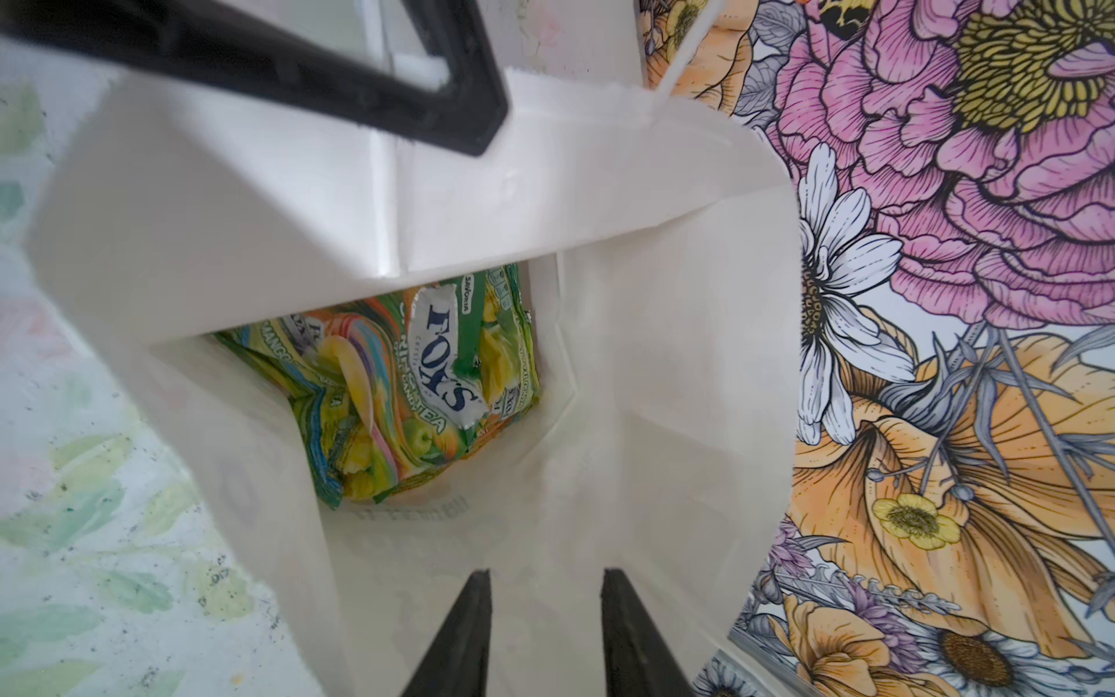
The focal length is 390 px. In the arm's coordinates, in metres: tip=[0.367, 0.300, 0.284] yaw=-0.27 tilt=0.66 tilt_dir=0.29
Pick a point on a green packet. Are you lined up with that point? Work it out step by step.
Green packet: pixel (404, 373)
Where the gripper would land if it went straight down: (400, 441)
Offset right in the image ≈ 0.005 m
Offset up in the image ≈ 0.032 m
Image right, in the arm's axes = (cos(yaw), sin(yaw)) = (cos(-0.27), sin(-0.27)) = (0.964, -0.267)
Image up, in the arm's axes = (-sin(yaw), cos(yaw)) = (0.267, 0.964)
Move = offset right · image right + offset up · image up = 0.005 · (0.964, -0.267) + 0.032 · (0.267, 0.964) = (0.013, 0.030) m
Goal = tip + move = (0.367, 0.300) + (0.013, 0.030) = (0.380, 0.330) m
Length of the move = √(0.013² + 0.030²) = 0.033 m
Lined up (within 0.02 m)? 0.033 ≥ 0.02, so no
